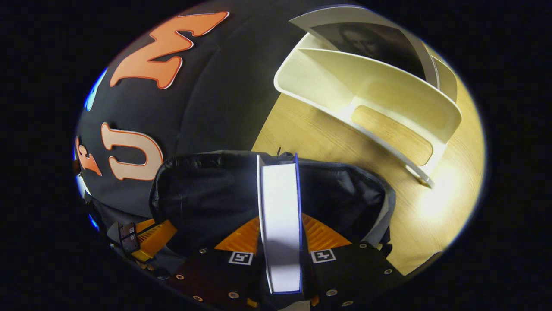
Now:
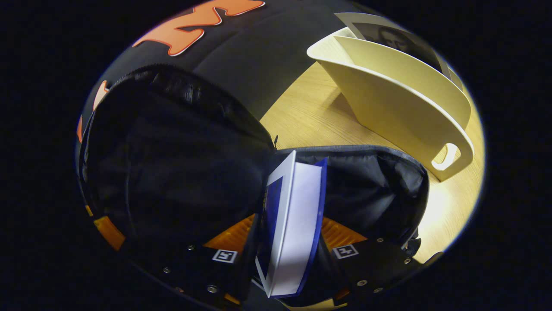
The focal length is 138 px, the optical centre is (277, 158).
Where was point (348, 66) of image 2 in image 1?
[305, 101]
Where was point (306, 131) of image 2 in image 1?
[301, 135]
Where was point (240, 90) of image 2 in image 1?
[238, 103]
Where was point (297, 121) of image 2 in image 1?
[293, 125]
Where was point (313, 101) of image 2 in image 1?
[304, 103]
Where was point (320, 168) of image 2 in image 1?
moved
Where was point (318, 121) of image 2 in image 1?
[310, 124]
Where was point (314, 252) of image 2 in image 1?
on the gripper
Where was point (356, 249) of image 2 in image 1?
on the gripper
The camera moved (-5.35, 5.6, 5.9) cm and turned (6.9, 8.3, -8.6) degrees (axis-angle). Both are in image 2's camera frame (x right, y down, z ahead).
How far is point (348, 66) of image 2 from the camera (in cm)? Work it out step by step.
In image 1: (305, 101)
Lens distortion: too large to triangulate
Estimated depth ≈ 9.7 cm
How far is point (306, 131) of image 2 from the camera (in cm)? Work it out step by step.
In image 1: (301, 135)
Lens distortion: small
Corrected for the turn = (301, 135) rotated by (-6.9, -8.3, 8.6) degrees = (283, 154)
Shift in x = 283 - 306 = -23 px
Pixels from centre = 283 - 277 = 6 px
Depth = (focal length * move right - pixels from centre * move ahead) / shift = (138 * (-5.35) - 6 * 5.9) / (-23) = (-738.3 - 35.4) / (-23) = -773.7 / (-23) = 33.6 cm
